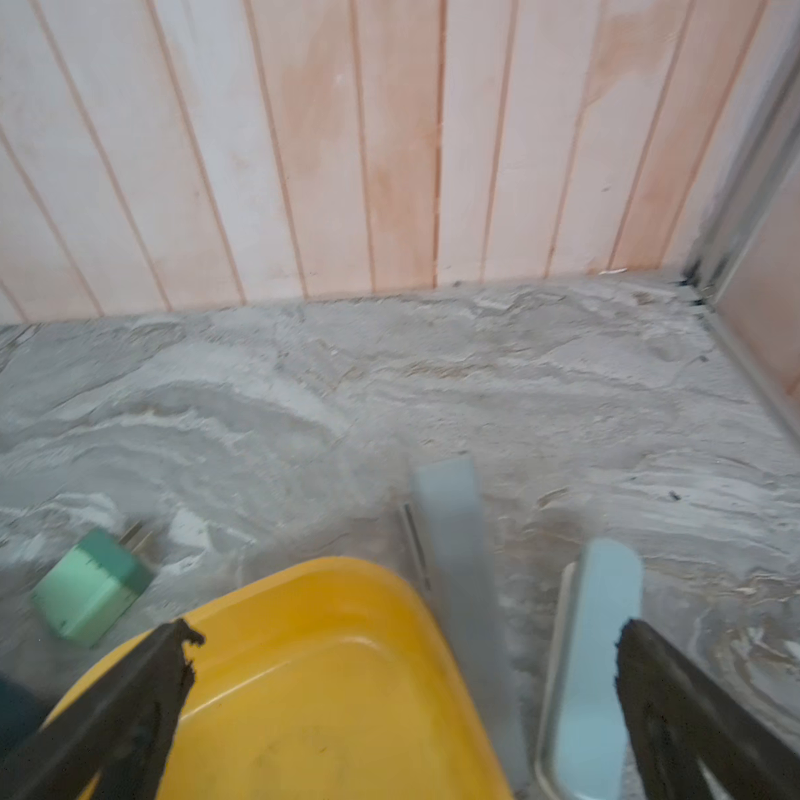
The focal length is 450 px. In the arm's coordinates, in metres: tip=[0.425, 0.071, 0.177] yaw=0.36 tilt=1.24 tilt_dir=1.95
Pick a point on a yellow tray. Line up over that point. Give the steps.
Yellow tray: at (330, 707)
Where the gripper would land: (431, 767)
Gap right in the picture ≈ -0.051 m
Gap up in the picture ≈ 0.023 m
Picture right, in the arm's axes = (cos(yaw), sin(yaw)) = (cos(0.36), sin(0.36)) = (0.936, 0.352)
Picture up, in the arm's axes = (-sin(yaw), cos(yaw)) = (-0.352, 0.936)
Move = gap right * picture right + gap up * picture up = -0.051 * (0.936, 0.352) + 0.023 * (-0.352, 0.936) = (-0.056, 0.004) m
New position = tip + move = (0.425, 0.071) + (-0.056, 0.004) = (0.369, 0.075) m
Distance to move = sqrt((-0.056)^2 + 0.004^2) = 0.056 m
Lined up before the move (within 0.02 m)? 0.056 >= 0.02, so no
